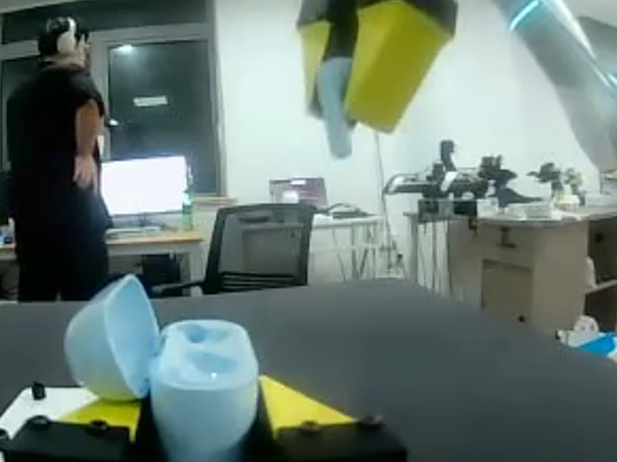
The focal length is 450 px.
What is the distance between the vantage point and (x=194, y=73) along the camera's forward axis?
9.270 feet

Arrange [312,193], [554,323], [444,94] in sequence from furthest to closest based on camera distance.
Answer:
[444,94] > [312,193] > [554,323]

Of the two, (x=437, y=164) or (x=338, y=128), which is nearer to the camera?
(x=338, y=128)

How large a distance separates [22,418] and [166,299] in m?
0.42

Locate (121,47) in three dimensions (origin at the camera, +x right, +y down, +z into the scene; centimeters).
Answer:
(-124.7, -128.7, 271.3)

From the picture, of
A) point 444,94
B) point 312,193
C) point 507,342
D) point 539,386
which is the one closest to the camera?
point 539,386

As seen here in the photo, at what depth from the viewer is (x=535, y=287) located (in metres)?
1.59

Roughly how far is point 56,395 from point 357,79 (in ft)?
1.03

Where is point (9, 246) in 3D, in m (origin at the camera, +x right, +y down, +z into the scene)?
(-1.402, 0.089, 1.775)

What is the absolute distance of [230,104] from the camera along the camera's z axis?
281.6 centimetres

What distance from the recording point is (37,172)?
1.16 m

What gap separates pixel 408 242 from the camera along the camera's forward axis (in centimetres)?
282.5

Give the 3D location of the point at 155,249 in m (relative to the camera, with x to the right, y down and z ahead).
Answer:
(-0.679, 0.084, 1.916)

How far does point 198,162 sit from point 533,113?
2.60 metres

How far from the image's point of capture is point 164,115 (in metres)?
2.81

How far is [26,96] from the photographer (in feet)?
3.73

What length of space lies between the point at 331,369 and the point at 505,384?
14.9cm

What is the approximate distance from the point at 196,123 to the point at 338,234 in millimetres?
1184

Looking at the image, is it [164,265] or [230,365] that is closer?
[230,365]

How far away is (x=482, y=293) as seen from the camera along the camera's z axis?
1.95m

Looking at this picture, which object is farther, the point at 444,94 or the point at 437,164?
the point at 444,94

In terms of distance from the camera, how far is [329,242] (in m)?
2.77

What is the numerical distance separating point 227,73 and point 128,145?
32.84 inches
